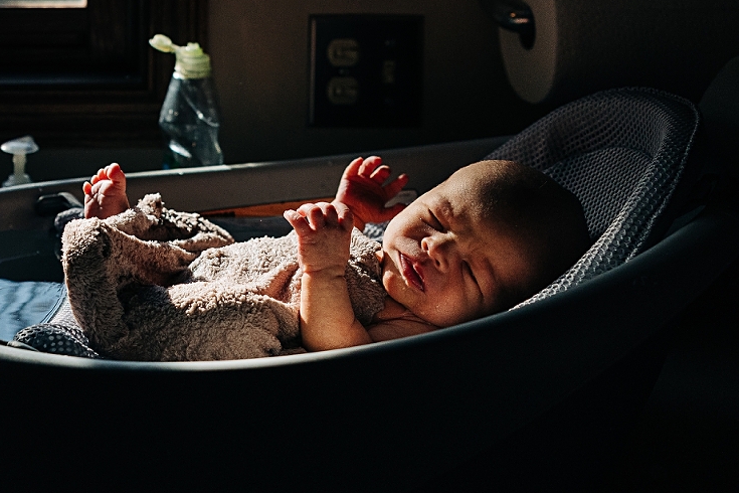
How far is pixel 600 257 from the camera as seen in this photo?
0.76 meters

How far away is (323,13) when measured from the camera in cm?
130

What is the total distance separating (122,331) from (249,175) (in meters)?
0.29

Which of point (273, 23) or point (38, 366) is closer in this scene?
point (38, 366)

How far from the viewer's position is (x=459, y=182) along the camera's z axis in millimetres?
870

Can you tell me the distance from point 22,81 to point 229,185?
34 centimetres

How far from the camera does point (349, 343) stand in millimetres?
813

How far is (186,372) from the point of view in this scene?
58cm

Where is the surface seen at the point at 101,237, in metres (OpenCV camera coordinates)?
(-0.18, -0.01, 0.82)

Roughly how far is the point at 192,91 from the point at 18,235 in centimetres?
29

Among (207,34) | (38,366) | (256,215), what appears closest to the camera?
(38,366)

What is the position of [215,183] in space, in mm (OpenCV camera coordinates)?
(-134, -54, 1063)

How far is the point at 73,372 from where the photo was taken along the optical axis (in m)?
0.58

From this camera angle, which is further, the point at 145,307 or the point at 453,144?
the point at 453,144

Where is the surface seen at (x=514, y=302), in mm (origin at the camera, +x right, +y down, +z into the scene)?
(98, 39, 850)

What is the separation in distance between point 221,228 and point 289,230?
2.4 inches

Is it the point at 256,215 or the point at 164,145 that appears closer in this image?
the point at 256,215

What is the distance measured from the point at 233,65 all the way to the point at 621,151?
0.51 meters

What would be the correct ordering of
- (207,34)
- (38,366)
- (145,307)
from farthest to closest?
(207,34) → (145,307) → (38,366)

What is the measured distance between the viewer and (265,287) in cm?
87

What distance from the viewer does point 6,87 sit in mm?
1255

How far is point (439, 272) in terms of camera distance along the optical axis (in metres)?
0.85

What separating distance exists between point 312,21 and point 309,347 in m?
0.55
